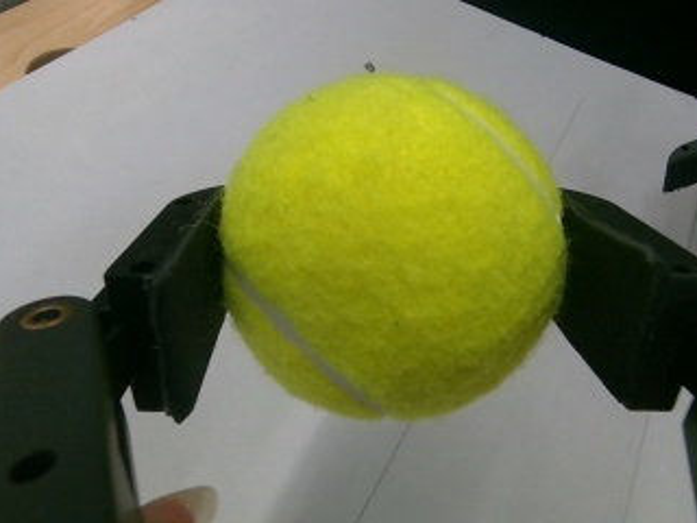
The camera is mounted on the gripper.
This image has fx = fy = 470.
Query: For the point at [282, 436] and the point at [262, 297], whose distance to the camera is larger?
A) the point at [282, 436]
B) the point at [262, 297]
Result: A)
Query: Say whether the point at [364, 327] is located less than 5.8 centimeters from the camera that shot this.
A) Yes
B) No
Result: B)
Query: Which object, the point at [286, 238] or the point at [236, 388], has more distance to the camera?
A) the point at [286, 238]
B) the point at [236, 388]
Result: B)
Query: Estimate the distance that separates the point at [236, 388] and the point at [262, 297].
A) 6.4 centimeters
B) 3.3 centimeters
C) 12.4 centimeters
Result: C)
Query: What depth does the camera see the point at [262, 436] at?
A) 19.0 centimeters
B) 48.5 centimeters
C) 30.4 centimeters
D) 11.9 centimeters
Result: A)
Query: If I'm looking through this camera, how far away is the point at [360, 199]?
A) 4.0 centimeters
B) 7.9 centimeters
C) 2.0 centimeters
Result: B)
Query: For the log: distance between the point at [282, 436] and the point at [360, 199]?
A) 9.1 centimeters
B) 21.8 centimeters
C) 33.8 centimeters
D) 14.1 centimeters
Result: D)
